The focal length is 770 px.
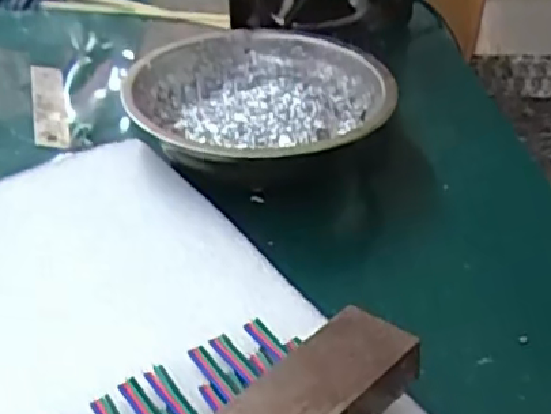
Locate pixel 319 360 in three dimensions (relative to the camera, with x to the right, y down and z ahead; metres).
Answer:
(0.013, 0.046, 0.233)

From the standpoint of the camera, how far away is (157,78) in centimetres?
39.0

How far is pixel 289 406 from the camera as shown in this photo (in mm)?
216

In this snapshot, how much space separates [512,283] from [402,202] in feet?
0.24

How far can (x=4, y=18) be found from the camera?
560mm

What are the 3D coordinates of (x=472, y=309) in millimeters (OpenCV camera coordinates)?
(77, 40, 301)

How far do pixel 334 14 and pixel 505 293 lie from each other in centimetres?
25.5

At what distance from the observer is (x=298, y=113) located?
0.37 m

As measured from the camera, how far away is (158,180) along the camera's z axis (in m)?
0.34

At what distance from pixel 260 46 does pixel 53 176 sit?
0.14 metres

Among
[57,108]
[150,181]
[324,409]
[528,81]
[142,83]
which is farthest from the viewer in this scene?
[528,81]

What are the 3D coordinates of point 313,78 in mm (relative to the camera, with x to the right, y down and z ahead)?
(20, -69, 410)

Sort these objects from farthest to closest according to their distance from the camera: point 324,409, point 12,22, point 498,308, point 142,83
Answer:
1. point 12,22
2. point 142,83
3. point 498,308
4. point 324,409

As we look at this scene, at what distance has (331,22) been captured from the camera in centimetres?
50.8

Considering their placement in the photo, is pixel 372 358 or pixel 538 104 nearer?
pixel 372 358

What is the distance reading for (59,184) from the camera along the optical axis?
33.1 cm

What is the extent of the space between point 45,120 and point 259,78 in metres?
0.12

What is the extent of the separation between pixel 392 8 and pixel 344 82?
0.14 meters

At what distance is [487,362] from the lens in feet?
0.91

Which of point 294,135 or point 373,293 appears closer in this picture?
point 373,293

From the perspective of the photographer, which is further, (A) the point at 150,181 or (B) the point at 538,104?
(B) the point at 538,104

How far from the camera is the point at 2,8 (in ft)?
1.81

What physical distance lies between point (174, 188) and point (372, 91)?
0.11 metres
